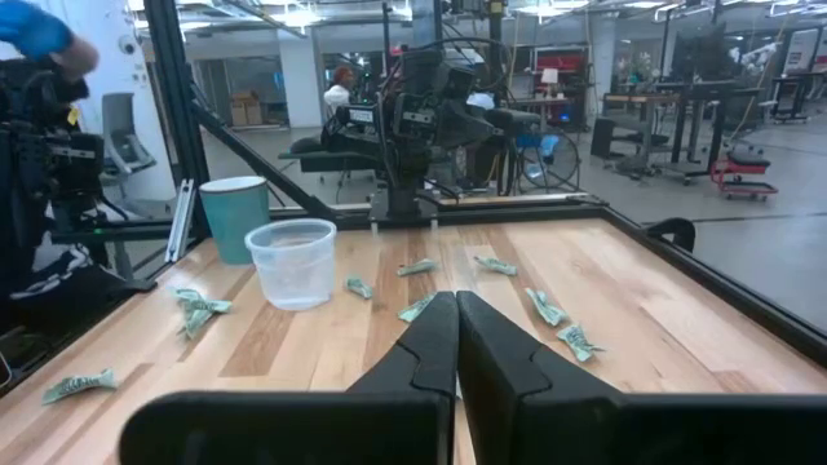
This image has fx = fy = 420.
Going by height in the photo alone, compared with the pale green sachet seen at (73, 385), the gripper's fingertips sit higher.
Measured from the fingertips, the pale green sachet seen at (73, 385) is 42.0 centimetres away.
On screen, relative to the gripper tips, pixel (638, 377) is lower.
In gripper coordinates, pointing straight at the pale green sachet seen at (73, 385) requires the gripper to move down.
